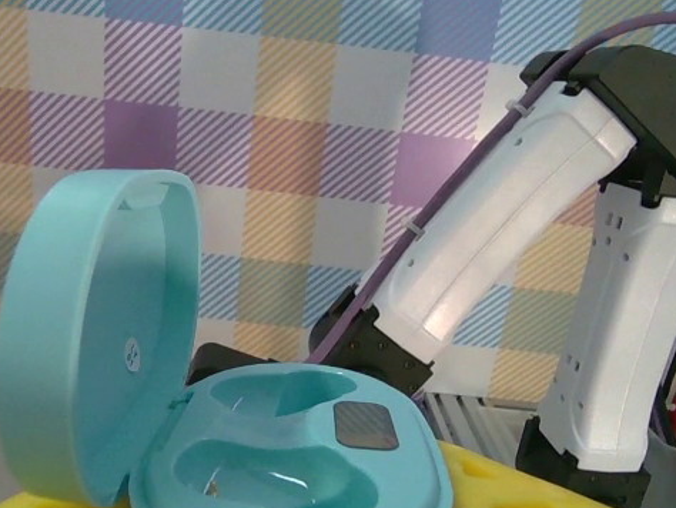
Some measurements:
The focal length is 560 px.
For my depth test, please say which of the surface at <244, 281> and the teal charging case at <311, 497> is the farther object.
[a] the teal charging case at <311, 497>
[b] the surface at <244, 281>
[b] the surface at <244, 281>
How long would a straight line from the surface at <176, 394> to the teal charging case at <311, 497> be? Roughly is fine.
3 cm.
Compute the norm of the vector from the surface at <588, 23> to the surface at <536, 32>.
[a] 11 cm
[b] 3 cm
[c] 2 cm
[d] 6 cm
[d] 6 cm
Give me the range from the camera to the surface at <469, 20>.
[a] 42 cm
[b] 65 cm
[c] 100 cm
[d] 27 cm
[b] 65 cm
